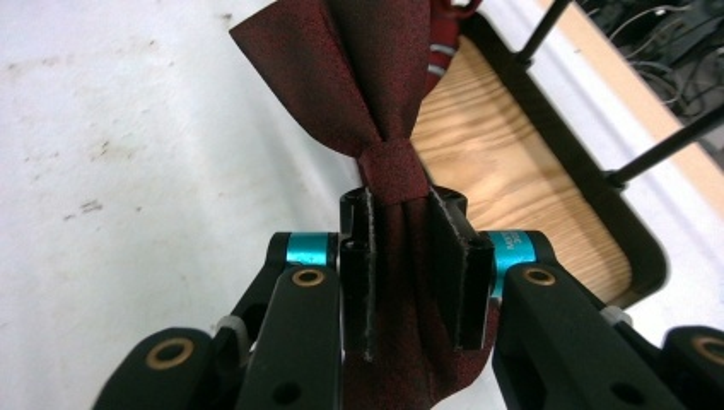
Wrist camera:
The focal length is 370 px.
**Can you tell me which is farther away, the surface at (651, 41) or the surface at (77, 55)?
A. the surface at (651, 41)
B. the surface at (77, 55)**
A

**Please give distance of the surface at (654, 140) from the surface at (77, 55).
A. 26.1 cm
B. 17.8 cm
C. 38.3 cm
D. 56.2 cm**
C

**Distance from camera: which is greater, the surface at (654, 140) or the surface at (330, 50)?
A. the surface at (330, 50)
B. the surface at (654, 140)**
B

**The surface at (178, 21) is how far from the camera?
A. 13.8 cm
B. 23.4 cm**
B

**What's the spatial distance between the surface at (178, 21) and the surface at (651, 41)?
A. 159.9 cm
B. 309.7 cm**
A

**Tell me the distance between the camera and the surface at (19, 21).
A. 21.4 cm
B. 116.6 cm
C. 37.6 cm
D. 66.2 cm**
A

